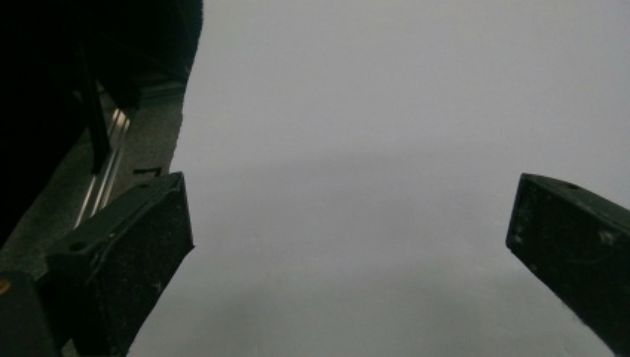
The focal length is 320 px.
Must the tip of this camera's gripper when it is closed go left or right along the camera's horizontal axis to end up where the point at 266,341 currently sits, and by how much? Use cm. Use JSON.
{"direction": "left", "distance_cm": 2.8}

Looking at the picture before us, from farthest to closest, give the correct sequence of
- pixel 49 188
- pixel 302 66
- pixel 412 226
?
pixel 49 188 > pixel 302 66 > pixel 412 226

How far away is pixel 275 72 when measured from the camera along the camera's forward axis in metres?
0.217

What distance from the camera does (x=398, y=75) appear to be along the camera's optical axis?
0.201 m

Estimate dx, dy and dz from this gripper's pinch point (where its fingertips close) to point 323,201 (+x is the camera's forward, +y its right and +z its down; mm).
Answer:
(42, -6, 9)

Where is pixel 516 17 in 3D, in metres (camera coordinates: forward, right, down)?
(0.223, 0.140, -0.113)

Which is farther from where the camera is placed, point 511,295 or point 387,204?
point 387,204

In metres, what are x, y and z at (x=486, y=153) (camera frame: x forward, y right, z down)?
(0.158, 0.084, -0.012)

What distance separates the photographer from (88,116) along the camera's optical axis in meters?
0.927

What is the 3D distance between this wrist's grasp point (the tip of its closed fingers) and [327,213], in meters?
0.040

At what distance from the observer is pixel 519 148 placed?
0.157 m

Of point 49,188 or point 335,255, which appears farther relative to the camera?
point 49,188

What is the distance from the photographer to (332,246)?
0.458 ft

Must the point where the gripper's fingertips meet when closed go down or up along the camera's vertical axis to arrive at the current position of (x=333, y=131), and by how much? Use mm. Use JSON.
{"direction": "up", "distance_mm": 28}

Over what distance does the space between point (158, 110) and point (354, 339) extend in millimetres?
1187

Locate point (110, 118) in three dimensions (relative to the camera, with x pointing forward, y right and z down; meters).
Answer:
(1.048, -0.669, -0.198)

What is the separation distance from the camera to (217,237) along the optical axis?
14.9cm

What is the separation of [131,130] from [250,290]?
1.138 meters

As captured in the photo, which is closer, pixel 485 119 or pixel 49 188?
pixel 485 119

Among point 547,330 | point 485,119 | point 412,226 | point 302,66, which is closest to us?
point 547,330

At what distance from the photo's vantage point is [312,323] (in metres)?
0.122

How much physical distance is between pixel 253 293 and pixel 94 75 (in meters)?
1.028

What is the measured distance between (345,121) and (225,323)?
118mm

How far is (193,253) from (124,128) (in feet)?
3.651

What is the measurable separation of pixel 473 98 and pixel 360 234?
0.106 m

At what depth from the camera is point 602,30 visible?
203mm

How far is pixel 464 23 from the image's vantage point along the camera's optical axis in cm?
22.6
